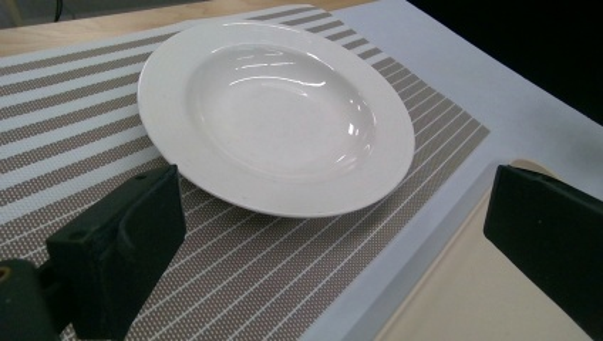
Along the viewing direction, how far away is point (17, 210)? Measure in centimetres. 17.4 cm
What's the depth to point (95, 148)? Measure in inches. 8.3 in
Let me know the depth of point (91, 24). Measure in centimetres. 31.5 cm
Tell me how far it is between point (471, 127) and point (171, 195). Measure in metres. 0.355 m
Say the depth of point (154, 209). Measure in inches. 2.9 in
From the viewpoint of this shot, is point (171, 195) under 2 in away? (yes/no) No
